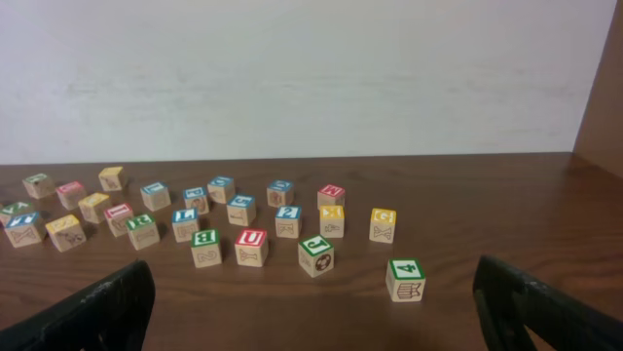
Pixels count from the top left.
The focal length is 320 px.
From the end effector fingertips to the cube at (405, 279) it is 24.1 cm.
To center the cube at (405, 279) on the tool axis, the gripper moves 9.3 cm right and 14.9 cm down.
